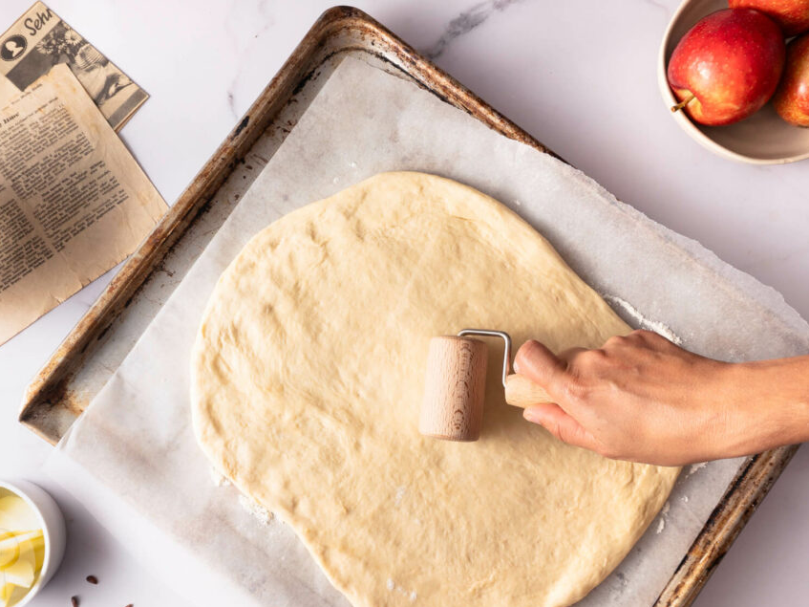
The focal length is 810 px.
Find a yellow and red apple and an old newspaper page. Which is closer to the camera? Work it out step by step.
Yellow and red apple: pixel (727, 66), depth ≈ 47.2 cm
Old newspaper page: pixel (52, 202), depth ≈ 54.6 cm
Depths: 47.2 < 54.6
Closer to the camera: yellow and red apple
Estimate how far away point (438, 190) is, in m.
0.499
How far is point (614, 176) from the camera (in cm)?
53.4
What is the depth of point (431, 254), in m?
0.496
